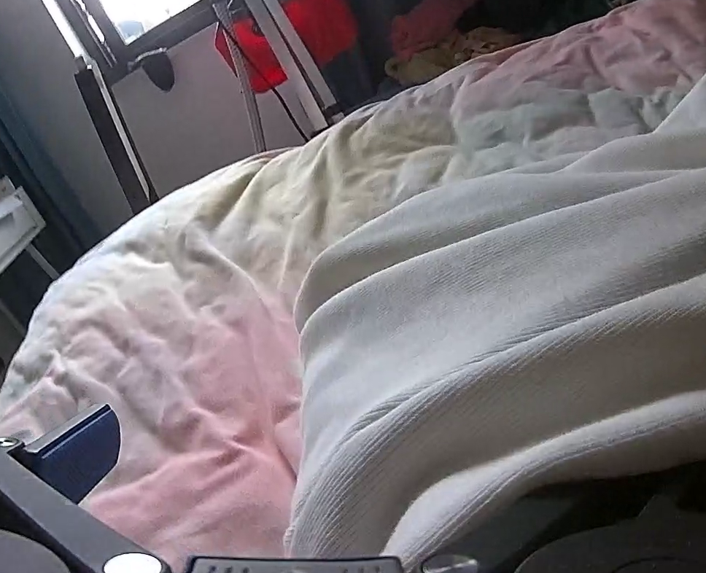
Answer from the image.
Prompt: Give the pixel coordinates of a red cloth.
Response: (327, 15)

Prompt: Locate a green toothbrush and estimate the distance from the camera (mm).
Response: I can't answer that: there isn't a green toothbrush in the photo.

